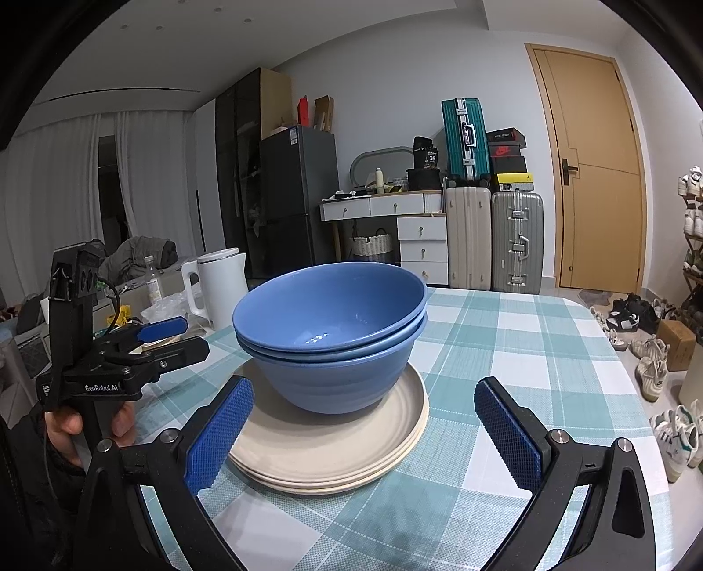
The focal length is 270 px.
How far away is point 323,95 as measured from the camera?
2.39m

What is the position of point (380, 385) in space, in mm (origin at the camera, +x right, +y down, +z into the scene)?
(14, 71, 224)

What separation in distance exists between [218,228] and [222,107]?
167.3cm

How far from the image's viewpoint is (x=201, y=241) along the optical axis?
3.25 metres

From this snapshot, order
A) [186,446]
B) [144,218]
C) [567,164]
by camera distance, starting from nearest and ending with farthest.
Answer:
[186,446] < [567,164] < [144,218]

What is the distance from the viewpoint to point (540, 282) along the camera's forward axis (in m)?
1.71

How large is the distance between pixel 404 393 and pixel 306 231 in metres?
2.33

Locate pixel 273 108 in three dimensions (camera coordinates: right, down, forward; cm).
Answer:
(-104.6, -223.7, 236.8)

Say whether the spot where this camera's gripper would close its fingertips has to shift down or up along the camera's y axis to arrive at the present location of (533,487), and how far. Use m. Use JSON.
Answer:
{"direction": "down", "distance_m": 0.018}

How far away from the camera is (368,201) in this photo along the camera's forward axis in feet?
6.85

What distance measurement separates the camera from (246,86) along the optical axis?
2186 mm

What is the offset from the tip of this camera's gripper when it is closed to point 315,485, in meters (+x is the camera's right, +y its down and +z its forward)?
(-0.036, 0.094, 0.030)

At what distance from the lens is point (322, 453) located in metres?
0.22

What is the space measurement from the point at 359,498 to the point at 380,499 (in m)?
0.02

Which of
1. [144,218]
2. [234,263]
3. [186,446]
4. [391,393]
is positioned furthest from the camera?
[144,218]

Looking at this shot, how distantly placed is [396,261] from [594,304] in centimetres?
181.7

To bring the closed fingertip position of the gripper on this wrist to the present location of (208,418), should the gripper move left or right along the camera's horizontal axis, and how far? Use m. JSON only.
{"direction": "left", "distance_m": 0.053}

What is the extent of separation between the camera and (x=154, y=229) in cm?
269.7

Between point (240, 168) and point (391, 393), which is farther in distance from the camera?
point (240, 168)

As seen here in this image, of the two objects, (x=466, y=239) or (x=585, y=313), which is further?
(x=466, y=239)

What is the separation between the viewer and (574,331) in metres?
0.39

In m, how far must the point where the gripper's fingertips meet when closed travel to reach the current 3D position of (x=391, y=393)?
0.17

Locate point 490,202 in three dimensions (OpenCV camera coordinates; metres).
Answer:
(0.913, -0.727, 1.709)

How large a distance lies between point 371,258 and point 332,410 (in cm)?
210.4

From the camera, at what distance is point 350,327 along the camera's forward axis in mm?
320

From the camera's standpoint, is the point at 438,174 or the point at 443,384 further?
the point at 438,174

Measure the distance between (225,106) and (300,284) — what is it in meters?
3.66
